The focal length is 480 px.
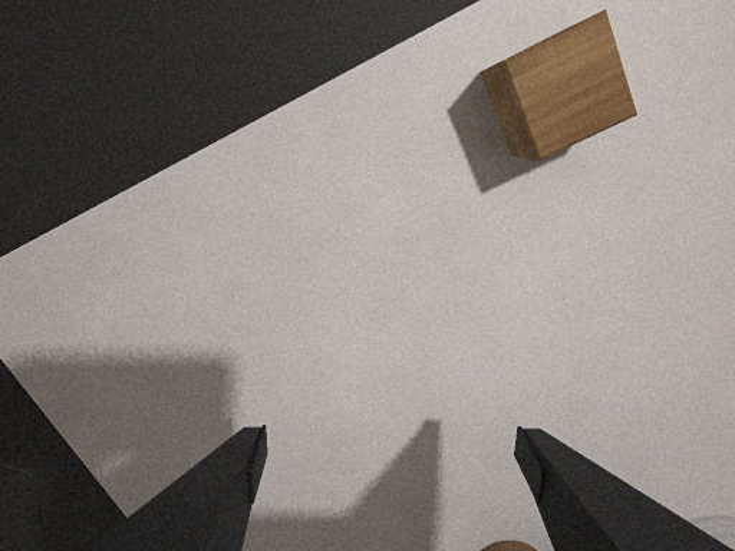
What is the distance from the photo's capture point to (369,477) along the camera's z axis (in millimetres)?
195

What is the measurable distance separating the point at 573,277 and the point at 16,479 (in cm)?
23.3

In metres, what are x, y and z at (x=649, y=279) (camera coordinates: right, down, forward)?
(0.099, 0.001, 0.169)

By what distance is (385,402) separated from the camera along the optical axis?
185mm

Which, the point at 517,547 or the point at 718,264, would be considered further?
the point at 517,547

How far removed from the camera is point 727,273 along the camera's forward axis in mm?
168

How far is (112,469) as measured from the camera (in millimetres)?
195

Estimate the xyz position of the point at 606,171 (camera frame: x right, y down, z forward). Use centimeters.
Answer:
(7.8, -3.4, 15.8)

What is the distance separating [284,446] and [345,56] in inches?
5.68

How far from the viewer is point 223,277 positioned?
17.0 cm

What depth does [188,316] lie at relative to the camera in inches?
6.87

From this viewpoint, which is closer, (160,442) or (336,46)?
(336,46)

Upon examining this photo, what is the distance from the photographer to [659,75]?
149mm

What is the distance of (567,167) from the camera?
0.158m

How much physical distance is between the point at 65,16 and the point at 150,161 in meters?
0.047

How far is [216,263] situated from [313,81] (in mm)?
69

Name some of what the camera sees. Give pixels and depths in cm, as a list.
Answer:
- block (560, 89): 12.5 cm
